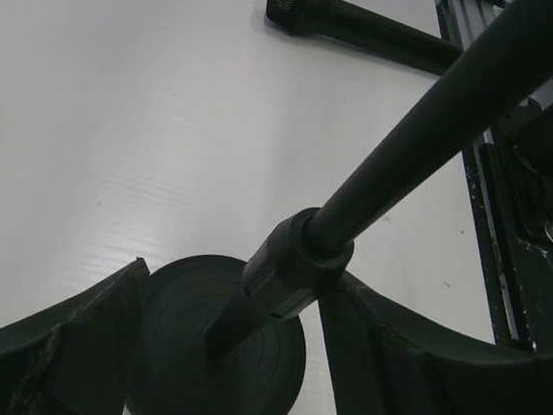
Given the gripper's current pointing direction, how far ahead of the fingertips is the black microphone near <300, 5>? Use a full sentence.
The approach depth from the fingertips to the black microphone near <300, 5> is about 12.1 inches.
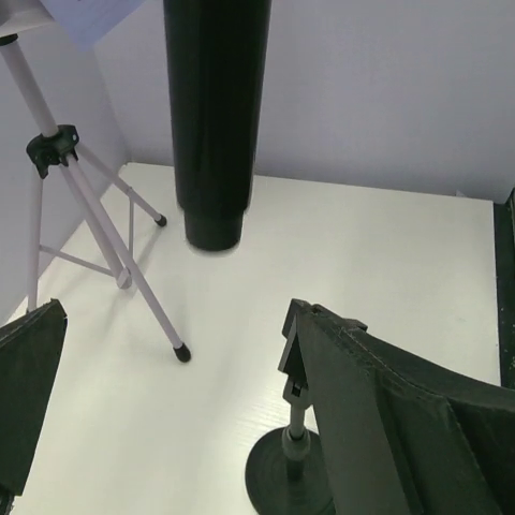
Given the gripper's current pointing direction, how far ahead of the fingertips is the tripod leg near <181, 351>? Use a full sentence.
The approach depth from the fingertips to the tripod leg near <181, 351> is about 7.7 inches.
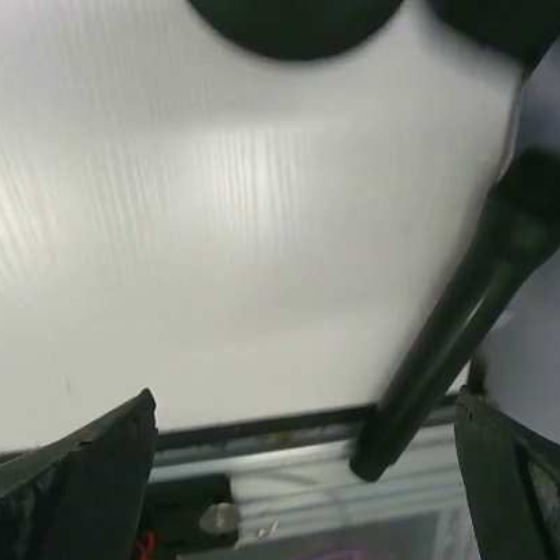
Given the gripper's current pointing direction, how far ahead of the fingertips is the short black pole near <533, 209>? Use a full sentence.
The approach depth from the fingertips to the short black pole near <533, 209> is about 5.4 inches.
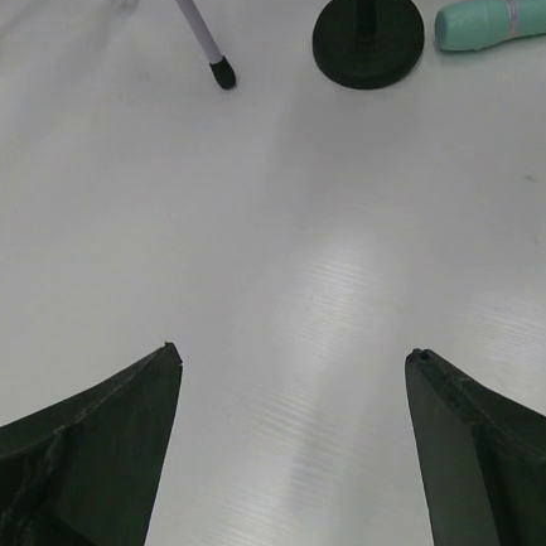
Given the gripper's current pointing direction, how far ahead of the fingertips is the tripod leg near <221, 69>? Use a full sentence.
The approach depth from the fingertips to the tripod leg near <221, 69> is about 15.2 inches.
